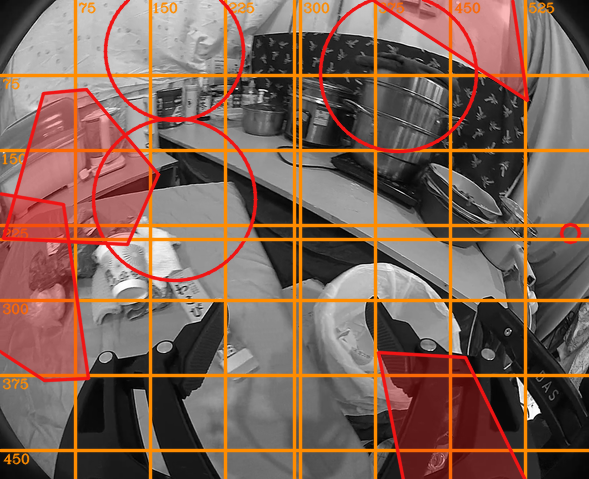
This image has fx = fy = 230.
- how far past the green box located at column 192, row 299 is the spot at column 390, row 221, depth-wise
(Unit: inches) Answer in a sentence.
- Subtracting the depth of the green box located at column 192, row 299 from that of the spot at column 390, row 221 gives 9.1 in.
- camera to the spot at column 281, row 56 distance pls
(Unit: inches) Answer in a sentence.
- Relative to the camera, the spot at column 281, row 56 sits at a depth of 35.2 in.
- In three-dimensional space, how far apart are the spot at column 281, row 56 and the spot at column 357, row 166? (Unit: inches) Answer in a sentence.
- The distance separating the spot at column 281, row 56 and the spot at column 357, row 166 is roughly 32.3 in.
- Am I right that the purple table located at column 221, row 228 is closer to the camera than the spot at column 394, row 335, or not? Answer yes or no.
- No.
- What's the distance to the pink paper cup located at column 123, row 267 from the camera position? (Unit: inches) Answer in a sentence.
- Measured from the camera, the pink paper cup located at column 123, row 267 is 8.9 in away.
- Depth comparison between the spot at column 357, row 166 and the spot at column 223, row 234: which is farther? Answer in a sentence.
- Looking at the spot at column 357, row 166 and the spot at column 223, row 234, the one further back is the spot at column 357, row 166.
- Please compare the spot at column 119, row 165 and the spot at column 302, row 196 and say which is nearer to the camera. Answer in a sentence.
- Out of the spot at column 119, row 165 and the spot at column 302, row 196, closest to the camera is the spot at column 302, row 196.
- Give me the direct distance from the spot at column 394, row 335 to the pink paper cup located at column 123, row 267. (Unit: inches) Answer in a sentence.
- A straight line from the spot at column 394, row 335 to the pink paper cup located at column 123, row 267 would be 11.7 in long.
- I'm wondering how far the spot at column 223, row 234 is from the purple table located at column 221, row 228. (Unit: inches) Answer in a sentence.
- The distance of the purple table located at column 221, row 228 from the spot at column 223, row 234 is about 0.7 in.
